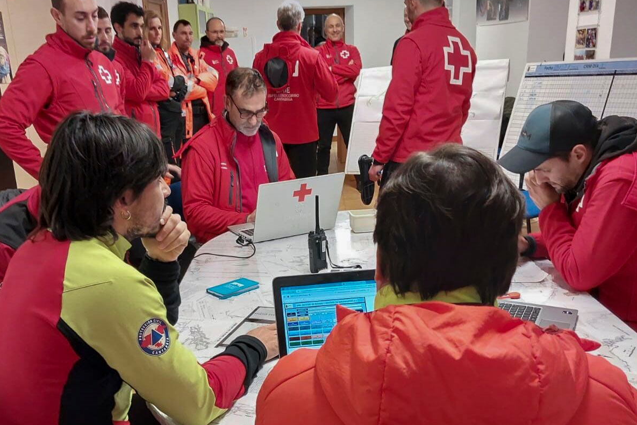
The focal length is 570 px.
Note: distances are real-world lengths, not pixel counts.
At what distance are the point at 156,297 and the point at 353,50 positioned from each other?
18.5ft

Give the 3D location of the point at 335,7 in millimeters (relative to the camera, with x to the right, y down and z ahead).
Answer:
(285, -3586, 10230)

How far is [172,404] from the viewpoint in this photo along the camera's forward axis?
1.03 meters

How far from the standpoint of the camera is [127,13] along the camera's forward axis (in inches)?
152

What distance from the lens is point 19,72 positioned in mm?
2643

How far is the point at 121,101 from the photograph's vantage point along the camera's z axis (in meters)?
3.17

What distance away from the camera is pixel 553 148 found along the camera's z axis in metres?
1.65

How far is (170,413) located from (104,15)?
364cm

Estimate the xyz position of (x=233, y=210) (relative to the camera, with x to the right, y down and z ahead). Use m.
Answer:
(-0.37, -0.01, 2.48)

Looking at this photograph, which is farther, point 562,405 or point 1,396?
point 1,396

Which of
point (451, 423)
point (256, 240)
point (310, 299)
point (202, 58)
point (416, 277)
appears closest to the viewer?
point (451, 423)

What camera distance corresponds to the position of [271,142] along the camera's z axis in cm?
260

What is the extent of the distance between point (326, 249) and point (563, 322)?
2.44 ft

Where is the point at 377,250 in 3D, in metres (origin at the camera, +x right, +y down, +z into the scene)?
(0.08, 0.06, 0.82)

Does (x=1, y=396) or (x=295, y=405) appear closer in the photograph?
(x=295, y=405)

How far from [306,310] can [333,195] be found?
37.1 inches

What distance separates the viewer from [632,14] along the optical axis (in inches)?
173

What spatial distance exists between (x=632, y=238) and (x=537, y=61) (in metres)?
5.04

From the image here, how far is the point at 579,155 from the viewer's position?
1.69 m

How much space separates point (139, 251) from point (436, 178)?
6.47 ft

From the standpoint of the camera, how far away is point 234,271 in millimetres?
1850

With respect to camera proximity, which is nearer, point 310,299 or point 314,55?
point 310,299

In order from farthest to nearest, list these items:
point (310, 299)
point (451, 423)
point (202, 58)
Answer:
point (202, 58), point (310, 299), point (451, 423)
